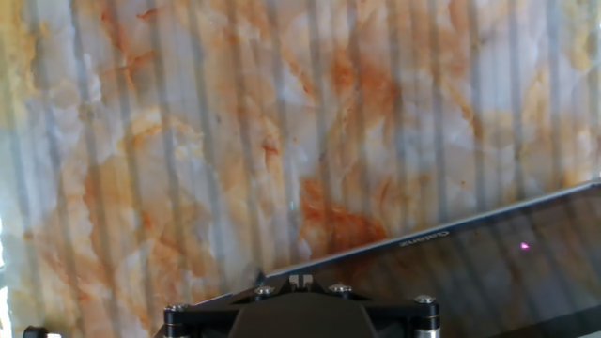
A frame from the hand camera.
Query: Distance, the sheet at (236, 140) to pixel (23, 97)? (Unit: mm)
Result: 221 mm
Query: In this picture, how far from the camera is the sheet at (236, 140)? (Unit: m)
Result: 0.437 m
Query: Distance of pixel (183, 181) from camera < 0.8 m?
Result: Yes
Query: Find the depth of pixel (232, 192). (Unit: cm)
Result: 44.3 cm
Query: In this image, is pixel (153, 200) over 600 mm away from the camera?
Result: No
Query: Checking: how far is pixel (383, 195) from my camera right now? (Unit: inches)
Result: 17.4 in
